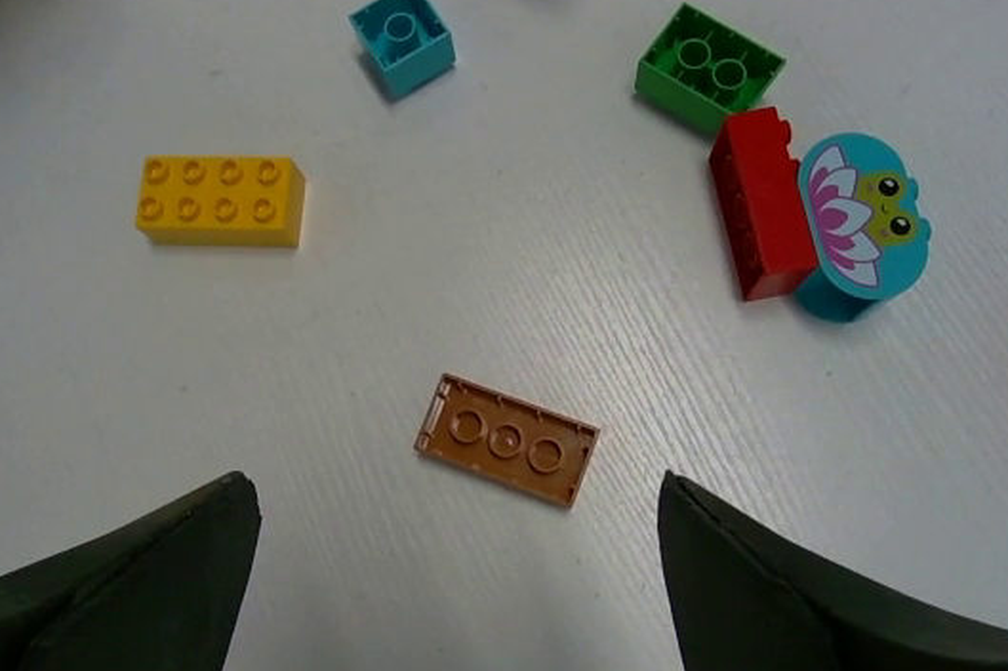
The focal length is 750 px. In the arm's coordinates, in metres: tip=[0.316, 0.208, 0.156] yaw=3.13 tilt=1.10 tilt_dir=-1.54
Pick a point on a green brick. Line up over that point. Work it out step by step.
Green brick: pixel (702, 73)
Where the gripper would land: (499, 530)
Gap right in the picture ≈ 0.081 m
Gap up in the picture ≈ 0.177 m
Picture right, in the arm's axes = (cos(yaw), sin(yaw)) = (cos(3.13), sin(3.13)) = (-1.000, 0.012)
Picture up, in the arm's axes = (-sin(yaw), cos(yaw)) = (-0.012, -1.000)
Move = gap right · picture right + gap up · picture up = 0.081 · (-1.000, 0.012) + 0.177 · (-0.012, -1.000) = (-0.083, -0.176) m
New position = tip + move = (0.316, 0.208) + (-0.083, -0.176) = (0.233, 0.032) m
Distance to move = √((-0.083)² + (-0.176)²) = 0.195 m
Lined up to begin with (within 0.02 m)? 0.195 ≥ 0.02, so no
